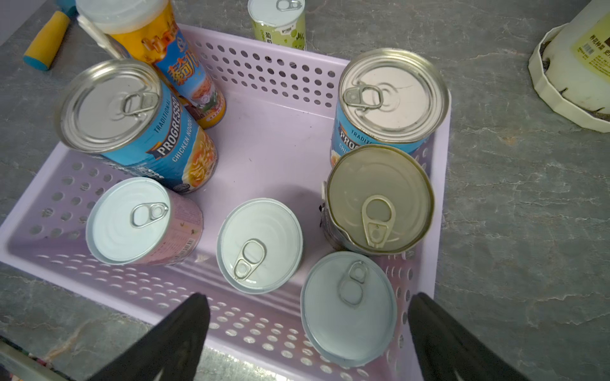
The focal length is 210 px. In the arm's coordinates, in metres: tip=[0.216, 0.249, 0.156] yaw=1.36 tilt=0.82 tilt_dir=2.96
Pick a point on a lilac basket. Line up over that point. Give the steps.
Lilac basket: at (270, 132)
Going straight down, the gripper lands at: (310, 291)
Error right in the image ≈ -0.054 m
Error up in the image ≈ 0.175 m
Image right, in the arm's axes = (cos(yaw), sin(yaw)) = (cos(1.36), sin(1.36)) = (0.209, 0.978)
Image up, in the arm's axes = (-sin(yaw), cos(yaw)) = (-0.978, 0.209)
Move = error right · image right + error up · image up = -0.054 · (0.209, 0.978) + 0.175 · (-0.978, 0.209) = (-0.182, -0.016) m
New position = tip + move = (0.216, 0.249) + (-0.182, -0.016) = (0.034, 0.233) m
Distance to move = √((-0.182)² + (-0.016)²) = 0.183 m
Already lined up (within 0.02 m)? 0.183 ≥ 0.02, so no
